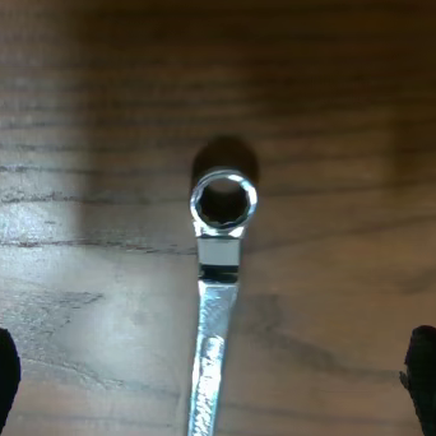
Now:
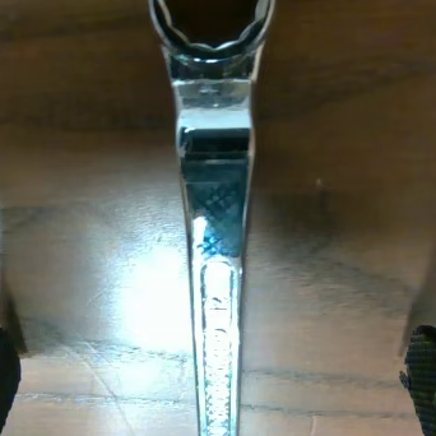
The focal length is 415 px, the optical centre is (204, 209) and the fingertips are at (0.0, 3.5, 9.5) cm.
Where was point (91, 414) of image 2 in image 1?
[106, 434]
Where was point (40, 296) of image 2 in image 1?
[87, 349]
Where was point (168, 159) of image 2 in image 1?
[183, 270]
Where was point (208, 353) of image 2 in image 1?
[199, 392]
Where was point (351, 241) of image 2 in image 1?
[291, 323]
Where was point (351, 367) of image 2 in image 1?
[290, 405]
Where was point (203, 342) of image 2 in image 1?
[197, 384]
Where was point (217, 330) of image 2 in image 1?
[206, 377]
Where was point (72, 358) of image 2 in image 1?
[101, 392]
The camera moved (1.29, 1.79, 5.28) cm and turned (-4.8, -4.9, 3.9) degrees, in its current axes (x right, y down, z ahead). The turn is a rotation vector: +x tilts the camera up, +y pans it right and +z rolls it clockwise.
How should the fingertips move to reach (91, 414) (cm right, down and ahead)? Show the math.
Match in image 1: (106, 434)
Lens distortion: small
With the camera's turn undone = (106, 434) rotated by (4.8, 4.9, -3.9) degrees = (159, 393)
Shift in x = 159 - 91 = 68 px
Pixels from centre = 159 - 204 = -45 px
Depth = (focal length · move right - pixels from centre · move ahead) / shift = (415 · 1.29 - (-45) · 5.28) / 68 = (535.35 - (-237.6)) / 68 = 772.95 / 68 = 11.4 cm
Right of the camera = (x - centre x) · depth / focal length = (91 - 204) · 11.4 / 415 = -3.1 cm
Down from the camera = (y - centre y) · depth / focal length = (414 - 209) · 11.4 / 415 = 5.6 cm
From the fingertips = (right, down, depth) - fingertips = (-3.1, 5.6, 11.4) - (0.0, 3.5, 9.5) = (-3.1, 2.1, 1.9) cm
Between the fingers? no
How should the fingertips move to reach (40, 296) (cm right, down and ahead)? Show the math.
Match in image 1: (87, 349)
Lens distortion: small
With the camera's turn undone = (87, 349) rotated by (4.8, 4.9, -3.9) degrees = (135, 315)
Shift in x = 135 - 40 = 95 px
Pixels from centre = 135 - 204 = -69 px
Depth = (focal length · move right - pixels from centre · move ahead) / shift = (415 · 1.29 - (-69) · 5.28) / 95 = (535.35 - (-364.32)) / 95 = 899.67 / 95 = 9.5 cm
Right of the camera = (x - centre x) · depth / focal length = (40 - 204) · 9.5 / 415 = -3.8 cm
Down from the camera = (y - centre y) · depth / focal length = (296 - 209) · 9.5 / 415 = 2.0 cm
From the fingertips = (right, down, depth) - fingertips = (-3.8, 2.0, 9.5) - (0.0, 3.5, 9.5) = (-3.8, -1.5, 0.0) cm
Between the fingers? maybe
